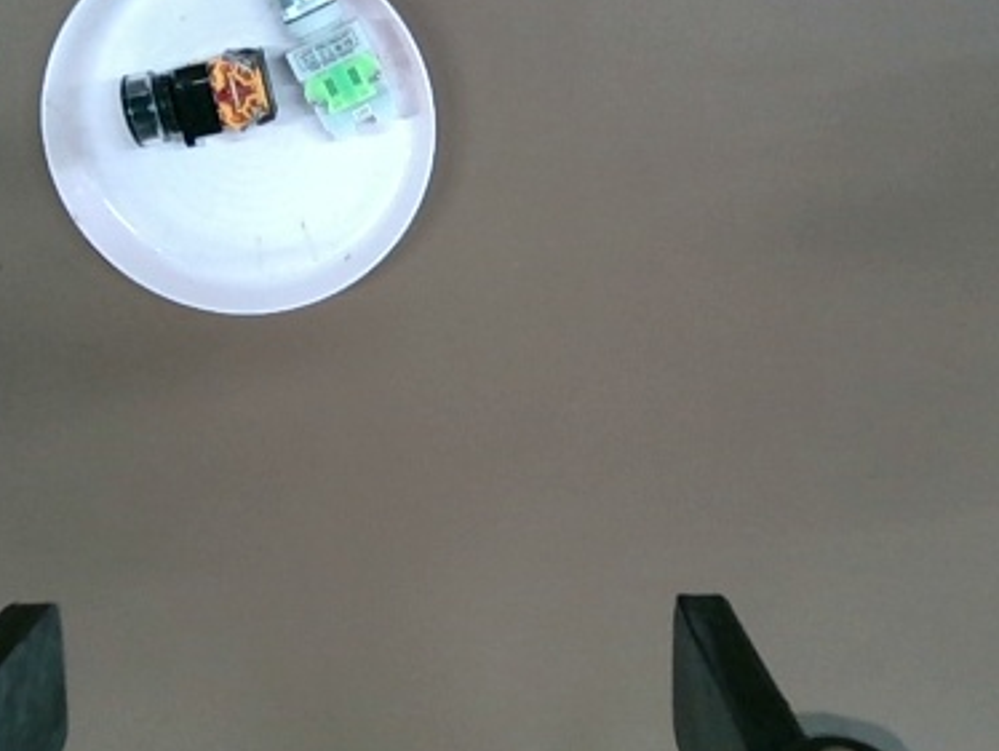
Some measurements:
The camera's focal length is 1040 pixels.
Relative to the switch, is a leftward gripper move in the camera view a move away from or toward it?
toward

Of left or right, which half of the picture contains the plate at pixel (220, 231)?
left

